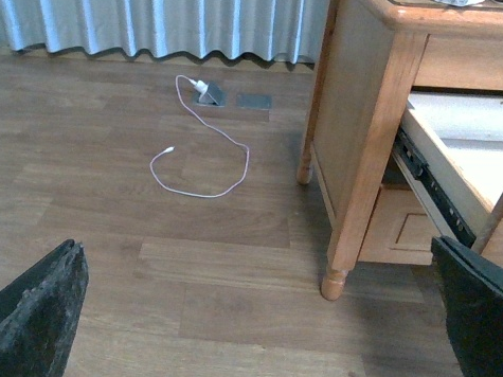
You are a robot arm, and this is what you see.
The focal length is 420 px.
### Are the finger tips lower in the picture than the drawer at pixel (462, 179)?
Yes.

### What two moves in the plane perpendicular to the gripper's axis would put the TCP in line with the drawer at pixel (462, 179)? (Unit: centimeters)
It's 23.5 cm to the right and 14.1 cm down.

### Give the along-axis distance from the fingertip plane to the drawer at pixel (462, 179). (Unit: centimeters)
Approx. 27.1 cm.

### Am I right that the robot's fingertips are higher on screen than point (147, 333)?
Yes.

